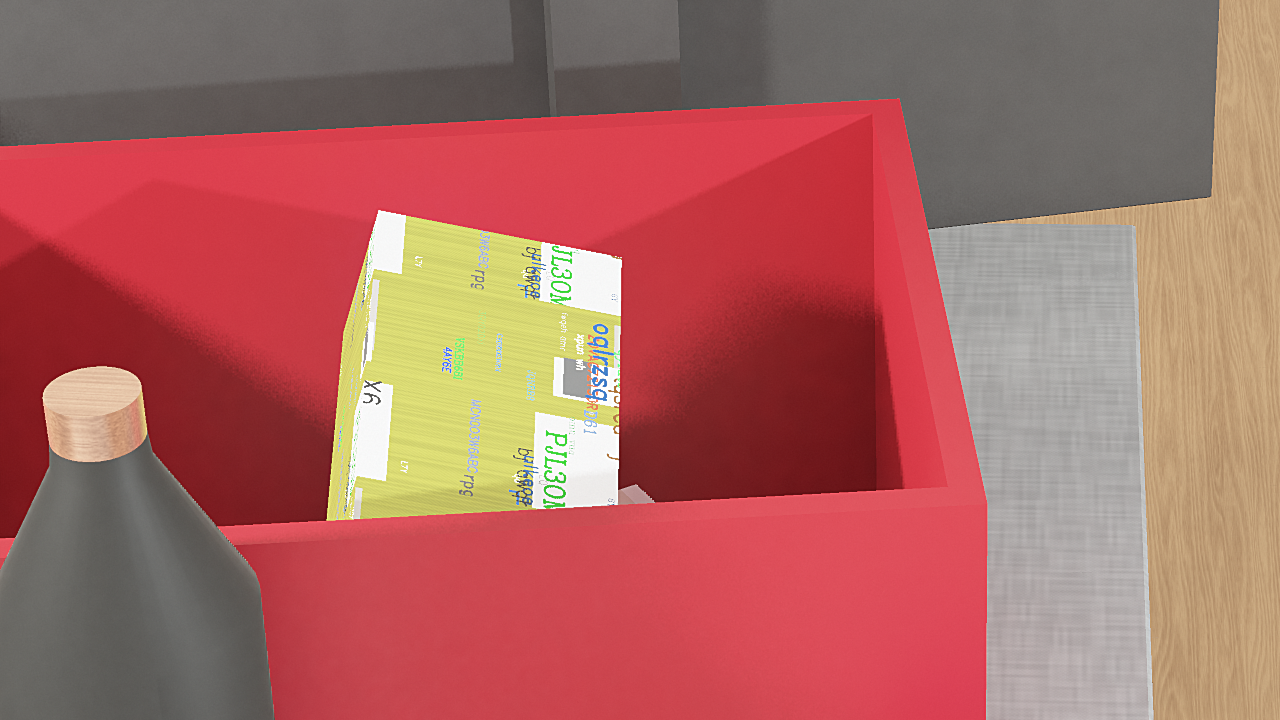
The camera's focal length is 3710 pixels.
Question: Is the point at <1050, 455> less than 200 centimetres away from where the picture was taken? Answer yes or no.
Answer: Yes.

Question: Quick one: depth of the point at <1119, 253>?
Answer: 182 centimetres.

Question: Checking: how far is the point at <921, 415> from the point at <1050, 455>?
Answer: 35 centimetres.

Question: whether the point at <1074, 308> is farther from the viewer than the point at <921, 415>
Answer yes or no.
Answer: Yes.

